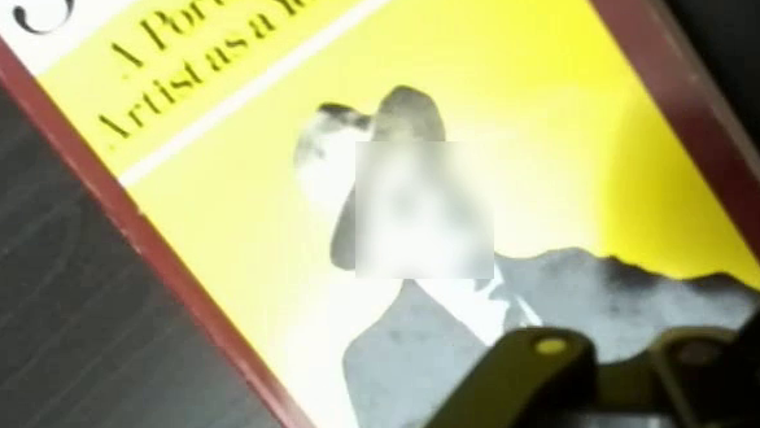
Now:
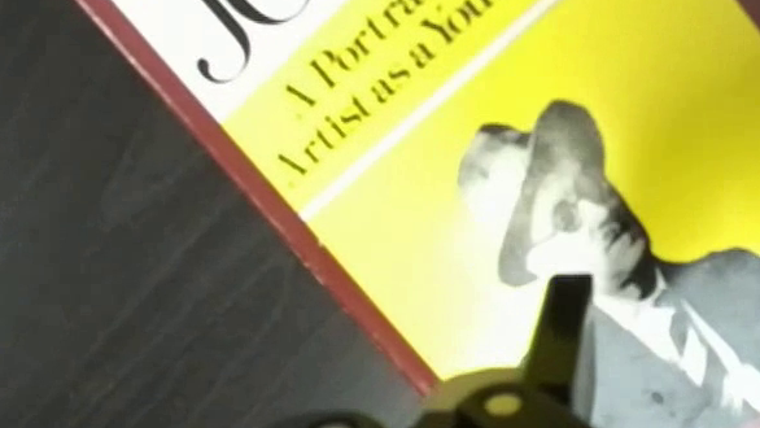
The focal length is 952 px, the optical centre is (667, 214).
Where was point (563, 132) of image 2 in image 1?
[406, 118]
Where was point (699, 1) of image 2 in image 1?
[552, 1]
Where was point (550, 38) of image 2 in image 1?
[398, 22]
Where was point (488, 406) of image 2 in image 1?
on the gripper
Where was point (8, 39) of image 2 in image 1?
out of view
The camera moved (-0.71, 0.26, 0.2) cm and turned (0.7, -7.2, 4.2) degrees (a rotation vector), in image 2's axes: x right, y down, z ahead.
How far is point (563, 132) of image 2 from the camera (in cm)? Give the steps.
Match in image 1: (406, 118)
Lens distortion: small
Without the rotation = (406, 118) rotated by (-0.7, 7.2, -4.2) degrees = (525, 147)
Parallax in x = 525 − 563 = -38 px
Pixels from centre = 525 − 667 = -142 px
Depth = (focal length × move right − pixels from centre × move ahead) / parallax = (952 × (-0.71) − (-142) × 0.2) / (-38) = (-675.92 − (-28.4)) / (-38) = -647.52 / (-38) = 17.0 cm
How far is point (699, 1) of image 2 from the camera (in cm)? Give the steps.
Match in image 1: (552, 1)
Lens distortion: small
Without the rotation = (552, 1) rotated by (-0.7, 7.2, -4.2) degrees = (658, 19)
Parallax in x = 658 − 699 = -41 px
Pixels from centre = 658 − 667 = -9 px
Depth = (focal length × move right − pixels from centre × move ahead) / parallax = (952 × (-0.71) − (-9) × 0.2) / (-41) = (-675.92 − (-1.8)) / (-41) = -674.12 / (-41) = 16.4 cm
